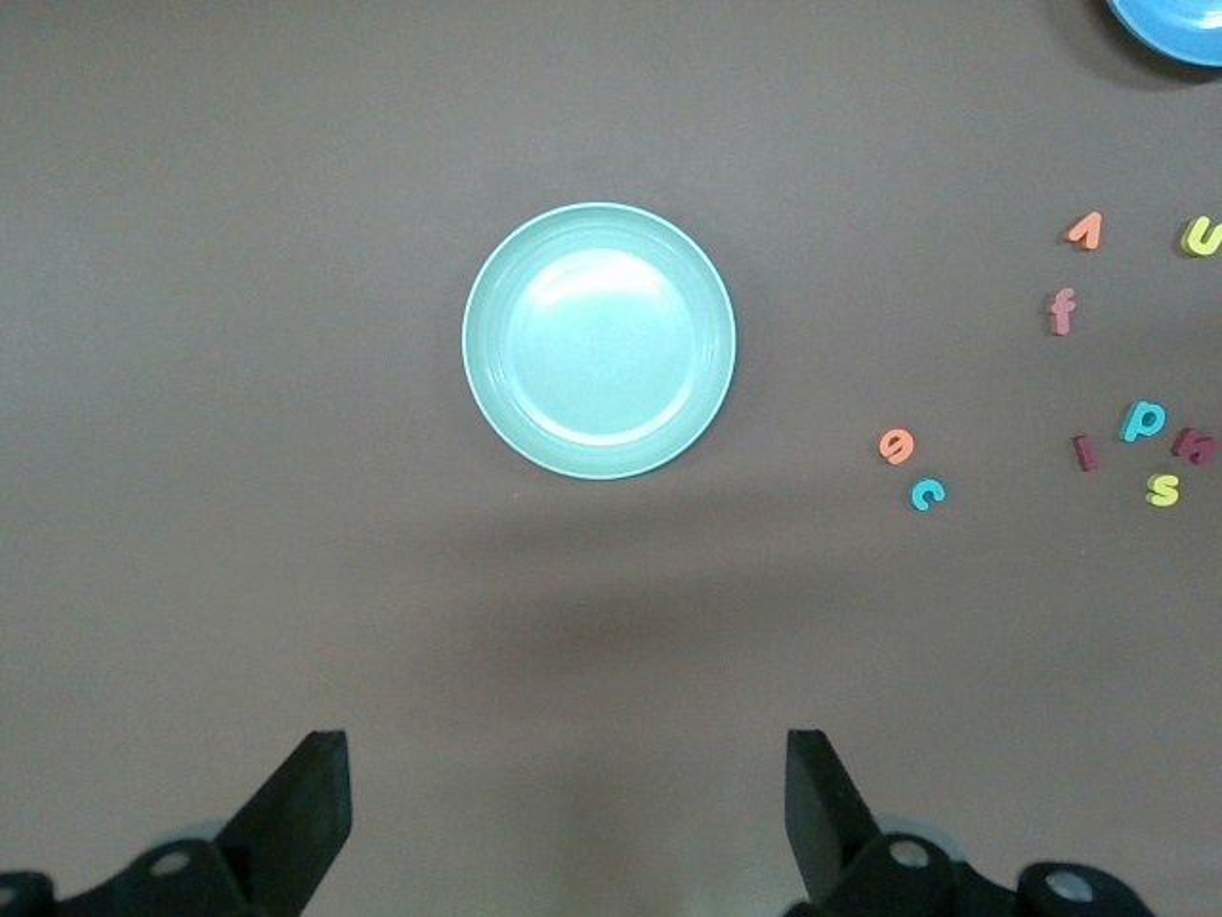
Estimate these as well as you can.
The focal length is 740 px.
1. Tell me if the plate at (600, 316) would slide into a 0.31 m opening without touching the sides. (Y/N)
Y
